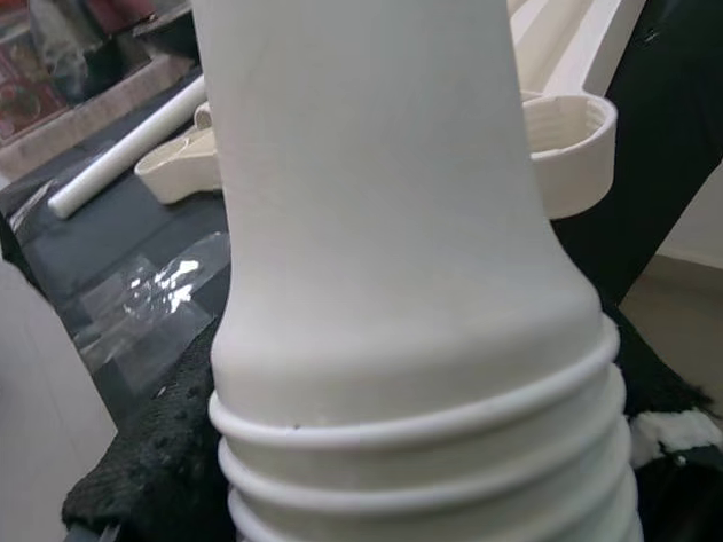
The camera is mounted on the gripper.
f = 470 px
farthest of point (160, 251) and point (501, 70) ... point (160, 251)
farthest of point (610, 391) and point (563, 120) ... point (563, 120)
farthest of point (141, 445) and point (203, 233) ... point (203, 233)
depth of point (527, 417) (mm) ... 58
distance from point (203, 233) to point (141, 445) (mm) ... 308
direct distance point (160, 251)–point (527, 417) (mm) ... 348
